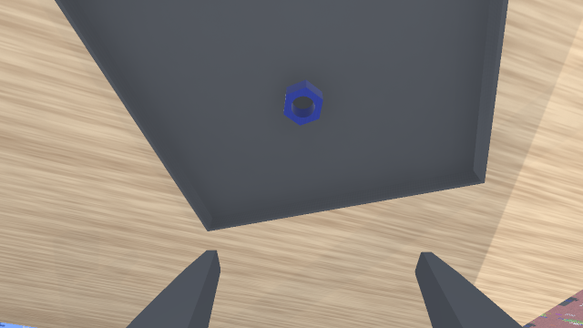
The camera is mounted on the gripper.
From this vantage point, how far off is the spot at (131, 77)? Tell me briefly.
21.5 cm or so.
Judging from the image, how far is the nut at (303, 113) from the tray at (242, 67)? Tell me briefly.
Estimated: 5.3 cm.
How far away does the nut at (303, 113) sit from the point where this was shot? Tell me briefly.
Around 22.0 cm.
